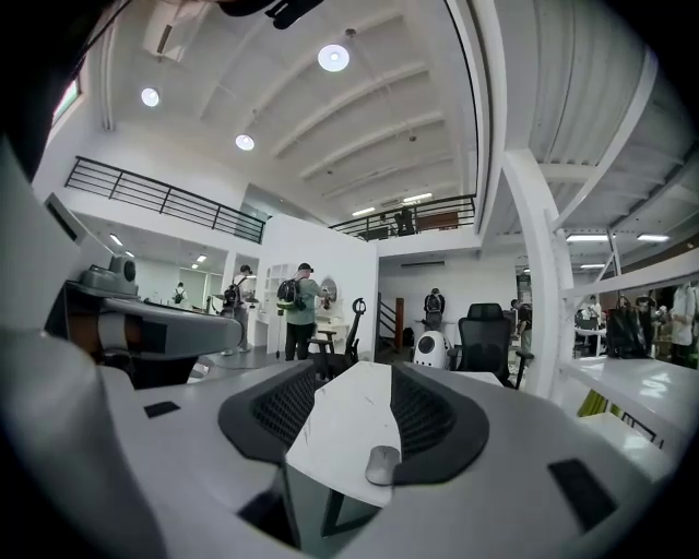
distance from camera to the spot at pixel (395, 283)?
4.731 m

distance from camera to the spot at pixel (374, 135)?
3.912 m

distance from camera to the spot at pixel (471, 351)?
1.231 m

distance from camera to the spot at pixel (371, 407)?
0.445 m

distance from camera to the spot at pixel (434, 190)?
5.503 m

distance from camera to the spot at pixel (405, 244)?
3.626 m

